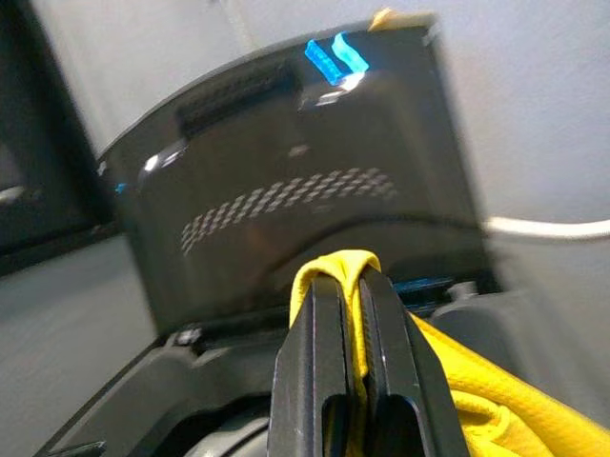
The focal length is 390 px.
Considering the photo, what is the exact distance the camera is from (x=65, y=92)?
703 millimetres

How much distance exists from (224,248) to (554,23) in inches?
18.64

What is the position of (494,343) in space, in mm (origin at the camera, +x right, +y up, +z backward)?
(168, -106, -343)

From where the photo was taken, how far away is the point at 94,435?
413 mm

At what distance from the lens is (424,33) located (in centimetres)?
36.4

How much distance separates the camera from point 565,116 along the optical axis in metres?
0.46

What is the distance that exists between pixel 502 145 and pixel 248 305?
1.244 feet

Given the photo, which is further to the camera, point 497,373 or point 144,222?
point 144,222

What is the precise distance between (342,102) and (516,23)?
0.24 meters

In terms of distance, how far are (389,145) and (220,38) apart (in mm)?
366

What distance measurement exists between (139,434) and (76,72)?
62.1 centimetres

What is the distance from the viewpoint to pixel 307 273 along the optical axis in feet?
0.32

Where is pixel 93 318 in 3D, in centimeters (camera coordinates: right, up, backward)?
(-34.6, -15.4, -62.8)

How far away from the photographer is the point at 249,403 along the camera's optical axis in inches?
20.17

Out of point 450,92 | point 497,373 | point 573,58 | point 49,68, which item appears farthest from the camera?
point 49,68

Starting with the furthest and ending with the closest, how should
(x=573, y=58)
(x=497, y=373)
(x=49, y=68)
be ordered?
(x=49, y=68) → (x=573, y=58) → (x=497, y=373)

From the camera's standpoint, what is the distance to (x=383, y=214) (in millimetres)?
416

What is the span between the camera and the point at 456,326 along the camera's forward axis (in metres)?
0.37

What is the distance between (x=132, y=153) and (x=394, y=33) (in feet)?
1.12

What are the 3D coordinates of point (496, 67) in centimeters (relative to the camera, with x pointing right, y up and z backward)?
(23.2, 19.1, -46.8)

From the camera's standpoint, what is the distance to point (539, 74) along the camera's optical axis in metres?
0.46

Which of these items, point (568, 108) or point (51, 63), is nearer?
point (568, 108)
